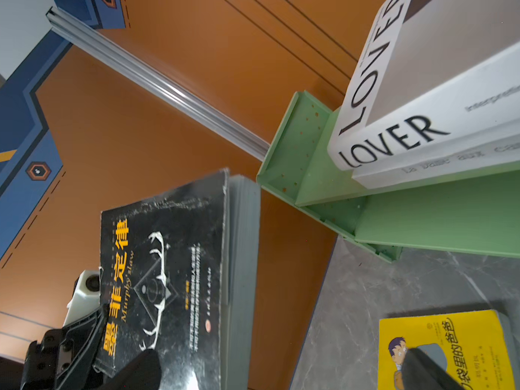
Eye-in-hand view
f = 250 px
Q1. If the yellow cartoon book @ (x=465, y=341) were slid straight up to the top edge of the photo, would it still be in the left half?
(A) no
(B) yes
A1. (A)

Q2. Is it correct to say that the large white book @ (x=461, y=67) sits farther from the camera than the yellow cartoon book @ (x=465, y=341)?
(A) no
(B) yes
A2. (A)

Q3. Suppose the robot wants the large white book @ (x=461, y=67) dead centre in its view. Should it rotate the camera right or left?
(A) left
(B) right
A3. (B)

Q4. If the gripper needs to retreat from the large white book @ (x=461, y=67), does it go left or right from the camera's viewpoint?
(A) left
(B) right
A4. (A)

